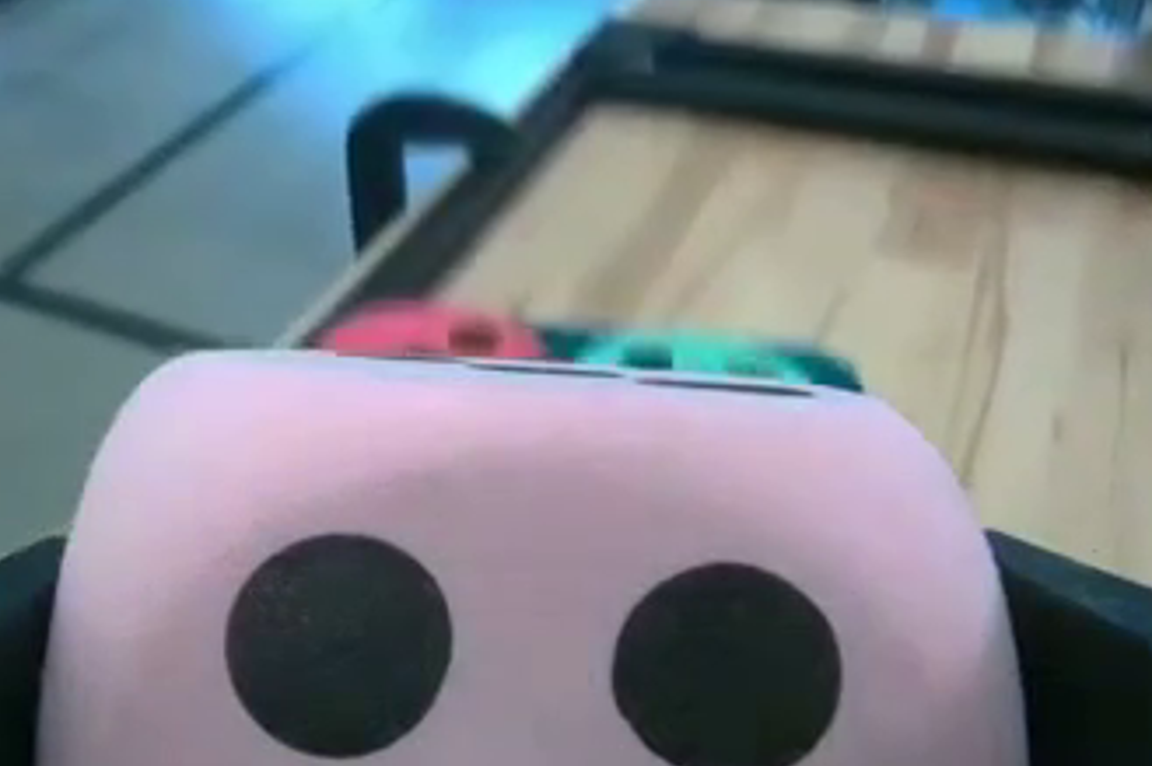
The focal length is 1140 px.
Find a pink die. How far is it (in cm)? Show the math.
Pixel: (533, 697)
Opposite edges: (47, 676), (1017, 676)
Span in the image = 1017 - 47 = 970 px
True span: about 7.5 cm
Depth = focal length * true span / span in the image = 1140 * 7.5 / 970 = 8.8 cm
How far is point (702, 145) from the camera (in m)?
0.632
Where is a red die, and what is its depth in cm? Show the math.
Pixel: (400, 330)
Opposite edges: (334, 327), (534, 332)
Span in the image = sqrt((534 - 334)^2 + (332 - 327)^2) = 200 px
True span: about 6.7 cm
Depth = focal length * true span / span in the image = 1140 * 6.7 / 200 = 38.2 cm
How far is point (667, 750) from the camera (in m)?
0.083
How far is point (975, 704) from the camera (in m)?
0.084
